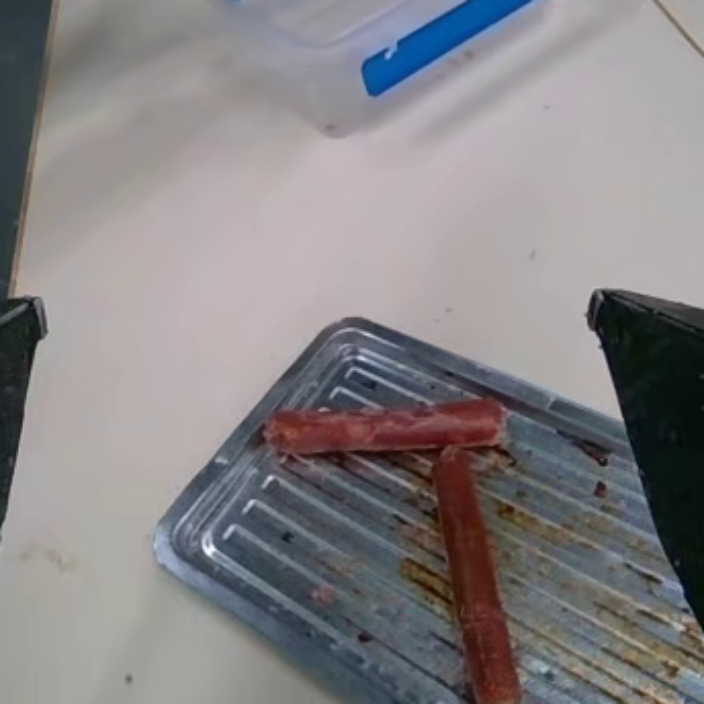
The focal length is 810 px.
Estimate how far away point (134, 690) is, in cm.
27.3
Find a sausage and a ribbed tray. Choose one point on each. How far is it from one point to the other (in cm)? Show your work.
Sausage: pixel (463, 422), depth ≈ 29.9 cm
Ribbed tray: pixel (318, 549), depth ≈ 28.4 cm
Difference across the image ≈ 6.8 cm
Depth difference = 29.9 - 28.4 = 1.5 cm
Straight-line distance = √(difference across the image² + depth difference²) = √(6.8² + 1.5²) = 7.0 cm
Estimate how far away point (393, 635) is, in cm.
26.1
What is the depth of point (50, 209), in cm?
44.9
